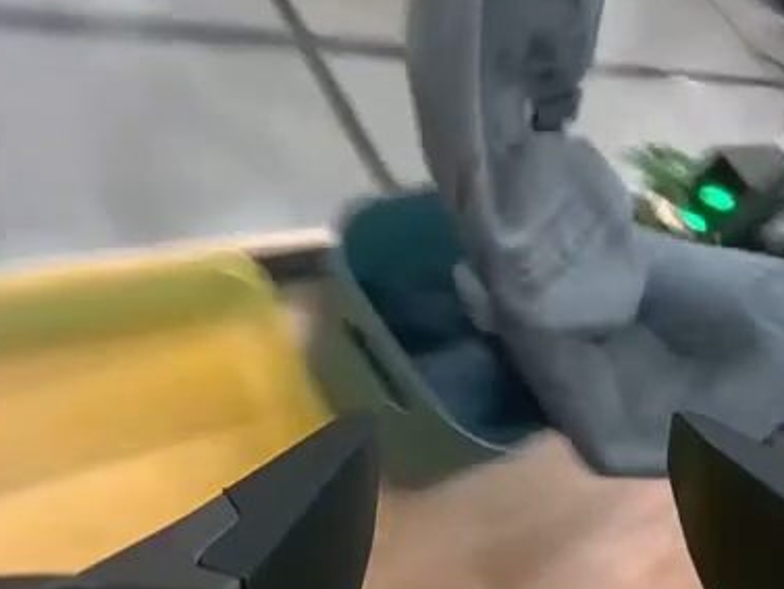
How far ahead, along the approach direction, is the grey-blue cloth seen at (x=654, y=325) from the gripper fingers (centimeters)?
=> 14.5 cm.
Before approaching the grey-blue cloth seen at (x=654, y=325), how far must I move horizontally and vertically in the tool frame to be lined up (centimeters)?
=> 5.7 cm right; 3.1 cm down.
